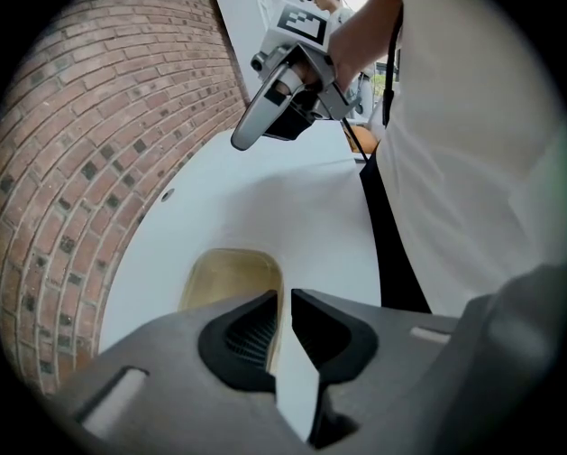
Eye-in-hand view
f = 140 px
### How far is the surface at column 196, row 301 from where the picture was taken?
14.0 cm

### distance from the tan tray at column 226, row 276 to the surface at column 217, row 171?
30.4 cm

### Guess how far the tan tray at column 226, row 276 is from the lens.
17.2 cm

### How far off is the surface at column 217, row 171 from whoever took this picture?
34.7 cm

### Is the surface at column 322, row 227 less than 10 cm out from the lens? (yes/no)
no

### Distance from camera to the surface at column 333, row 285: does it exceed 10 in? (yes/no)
no

